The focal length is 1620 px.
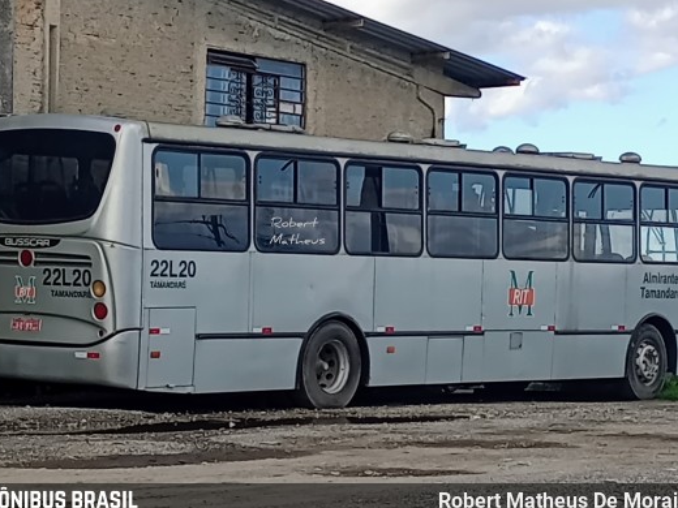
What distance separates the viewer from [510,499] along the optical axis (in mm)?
11276

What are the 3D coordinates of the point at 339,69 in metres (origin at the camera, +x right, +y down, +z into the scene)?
(0.01, -3.01, 26.46)

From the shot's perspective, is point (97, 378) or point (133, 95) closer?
point (97, 378)

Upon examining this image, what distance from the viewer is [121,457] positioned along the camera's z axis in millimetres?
12918

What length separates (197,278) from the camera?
17.0m

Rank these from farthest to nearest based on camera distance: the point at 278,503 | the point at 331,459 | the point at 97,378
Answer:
1. the point at 97,378
2. the point at 331,459
3. the point at 278,503

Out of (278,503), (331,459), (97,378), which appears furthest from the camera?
(97,378)

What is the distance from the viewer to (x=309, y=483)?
11.8 metres

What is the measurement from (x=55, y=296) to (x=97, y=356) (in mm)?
845

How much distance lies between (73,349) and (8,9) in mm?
6174

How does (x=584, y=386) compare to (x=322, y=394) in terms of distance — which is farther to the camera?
(x=584, y=386)

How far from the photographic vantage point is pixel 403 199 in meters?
19.2

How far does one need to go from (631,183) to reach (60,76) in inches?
310

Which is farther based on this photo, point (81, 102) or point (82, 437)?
point (81, 102)

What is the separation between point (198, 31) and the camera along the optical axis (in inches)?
946

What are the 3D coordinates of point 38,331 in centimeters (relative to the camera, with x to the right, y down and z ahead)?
(-310, 80, 1679)

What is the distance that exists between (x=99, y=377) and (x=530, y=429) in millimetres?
4422

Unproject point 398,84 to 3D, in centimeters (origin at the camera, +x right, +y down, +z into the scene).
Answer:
(101, -288, 2749)

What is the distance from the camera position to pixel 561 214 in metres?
21.2

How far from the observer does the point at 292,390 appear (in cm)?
1805

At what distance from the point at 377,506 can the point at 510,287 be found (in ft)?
32.7

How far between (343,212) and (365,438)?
13.4 ft

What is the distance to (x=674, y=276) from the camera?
22.8 meters
